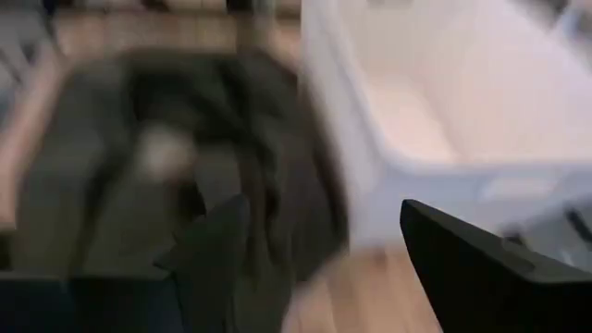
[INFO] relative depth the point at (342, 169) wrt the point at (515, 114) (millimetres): -77
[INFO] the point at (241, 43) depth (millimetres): 601
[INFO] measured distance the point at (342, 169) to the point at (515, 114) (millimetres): 272
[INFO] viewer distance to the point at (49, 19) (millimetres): 568
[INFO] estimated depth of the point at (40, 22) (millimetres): 560
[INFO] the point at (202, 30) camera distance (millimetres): 607
